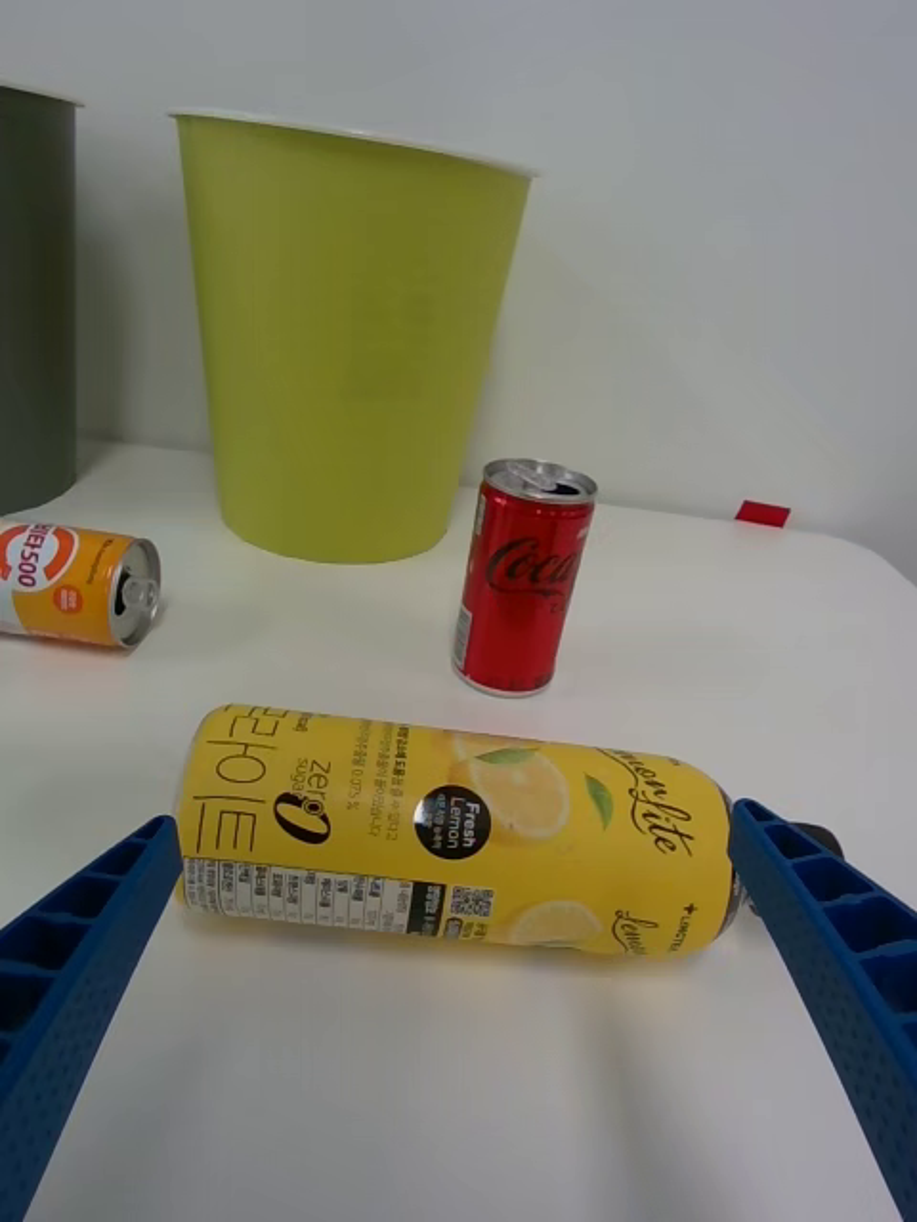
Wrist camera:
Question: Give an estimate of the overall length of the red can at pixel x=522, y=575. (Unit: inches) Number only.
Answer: 4.4

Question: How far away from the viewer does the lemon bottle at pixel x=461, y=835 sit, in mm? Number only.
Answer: 210

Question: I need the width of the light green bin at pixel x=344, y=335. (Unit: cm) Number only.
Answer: 16.9

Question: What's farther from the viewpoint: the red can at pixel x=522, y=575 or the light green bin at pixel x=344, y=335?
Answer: light green bin

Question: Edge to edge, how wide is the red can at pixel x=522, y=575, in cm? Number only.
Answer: 5.0

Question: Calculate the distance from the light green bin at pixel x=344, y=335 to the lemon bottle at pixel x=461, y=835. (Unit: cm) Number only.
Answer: 27.8

